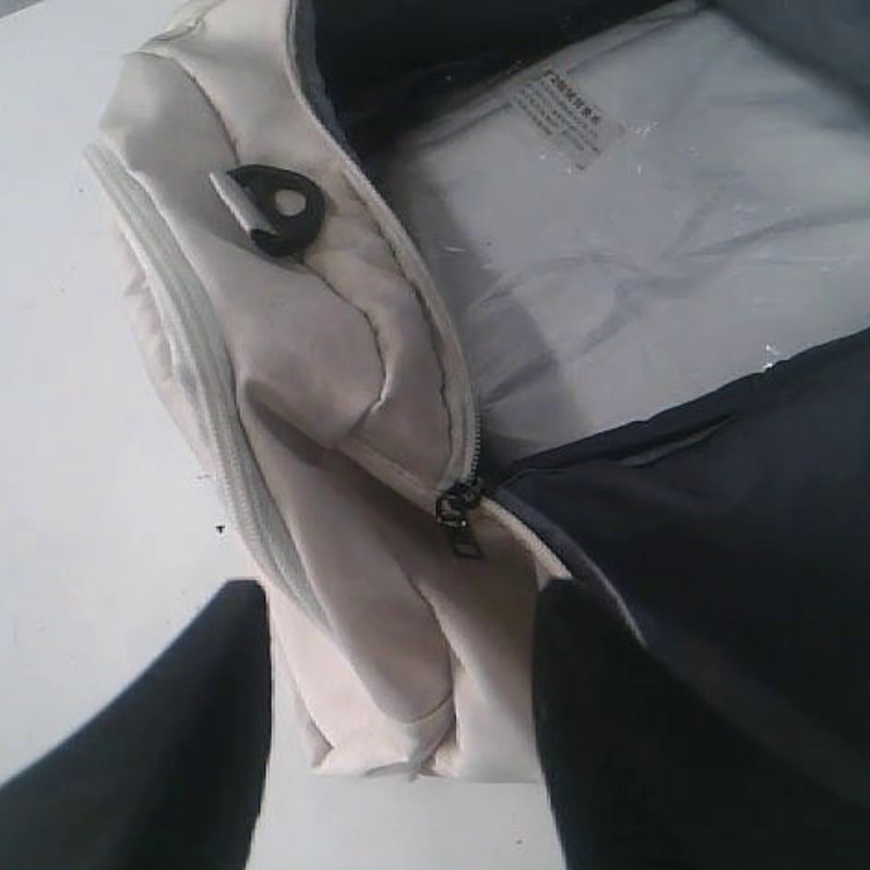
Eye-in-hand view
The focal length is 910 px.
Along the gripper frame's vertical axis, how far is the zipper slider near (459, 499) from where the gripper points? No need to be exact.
Down: 5 centimeters.
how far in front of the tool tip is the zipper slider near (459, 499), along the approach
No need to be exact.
About 15 centimeters.
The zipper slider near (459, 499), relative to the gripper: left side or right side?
Right.
